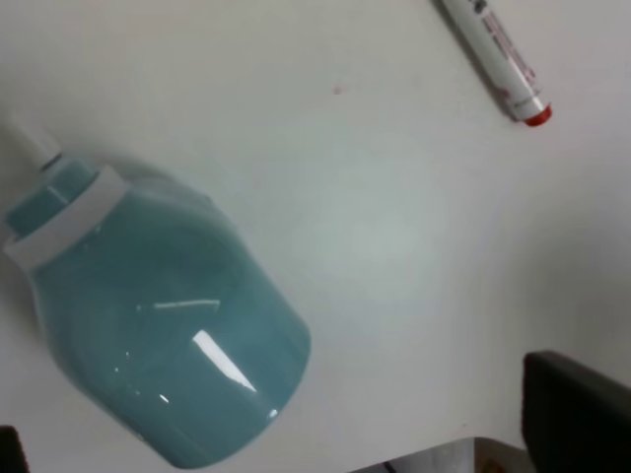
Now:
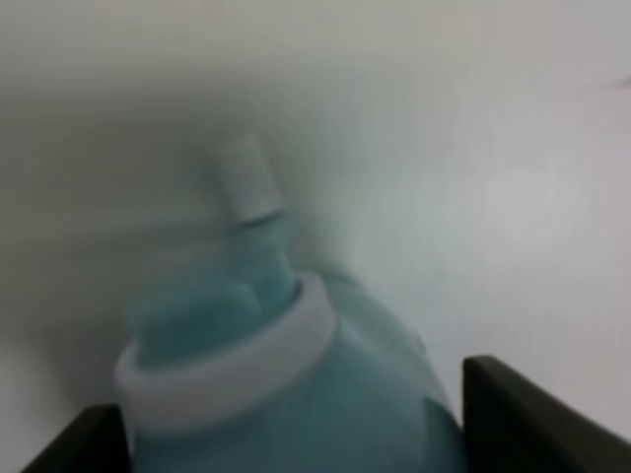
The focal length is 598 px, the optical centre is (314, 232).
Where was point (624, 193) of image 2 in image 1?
[379, 128]
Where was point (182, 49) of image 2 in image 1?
[76, 31]
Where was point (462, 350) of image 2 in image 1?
[287, 241]
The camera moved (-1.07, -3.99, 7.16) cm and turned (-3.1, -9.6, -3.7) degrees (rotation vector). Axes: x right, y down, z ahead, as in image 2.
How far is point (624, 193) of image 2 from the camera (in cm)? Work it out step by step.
Same point in image 1: (379, 128)
Lens distortion: small
Corrected for the turn = (379, 128) rotated by (3.1, 9.6, 3.7) degrees = (493, 98)
Disparity in x = 493 − 624 = -131 px
Pixels from centre = 493 − 314 = 179 px
Depth = (focal length × move right − pixels from centre × move ahead) / disparity = (598 × (-1.07) − 179 × 7.16) / (-131) = (-639.86 − 1281.64) / (-131) = -1921.5 / (-131) = 14.7 cm
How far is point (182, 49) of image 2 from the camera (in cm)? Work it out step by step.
Same point in image 1: (76, 31)
Lens distortion: small
Corrected for the turn = (76, 31) rotated by (3.1, 9.6, 3.7) degrees = (196, -6)
Disparity in y = -6 − 49 = -55 px
Pixels from centre = -6 − 232 = -238 px
Depth = (focal length × move down − pixels from centre × move ahead) / disparity = (598 × (-3.99) − (-238) × 7.16) / (-55) = (-2386.02 − (-1704.08)) / (-55) = -681.94 / (-55) = 12.4 cm
